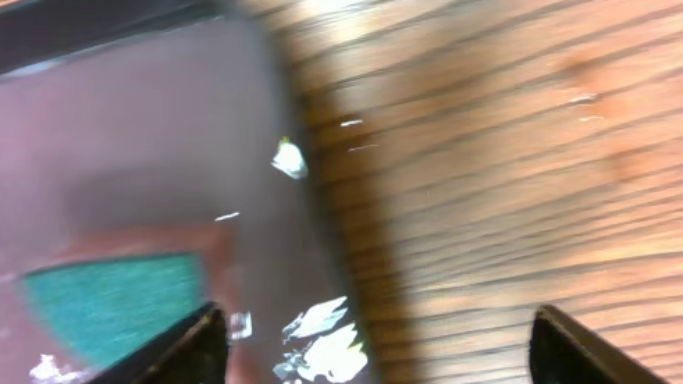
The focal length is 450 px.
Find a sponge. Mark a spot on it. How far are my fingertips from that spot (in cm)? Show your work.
Where the fingertips would meet: at (376, 328), depth: about 9.5 cm
Sponge: at (110, 304), depth: about 12.5 cm
Ahead = object depth - fingertip depth = 12.5 - 9.5 = 3.0 cm
Right of the fingertips: about -7.4 cm
Down from the fingertips: about 0.5 cm
Distance = sqrt(ahead^2 + right^2 + down^2) = sqrt(3.0^2 + (-7.4)^2 + 0.5^2) = 8.0 cm
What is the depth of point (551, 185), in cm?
14.9
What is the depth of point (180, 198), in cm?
15.1
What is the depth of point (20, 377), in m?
0.17
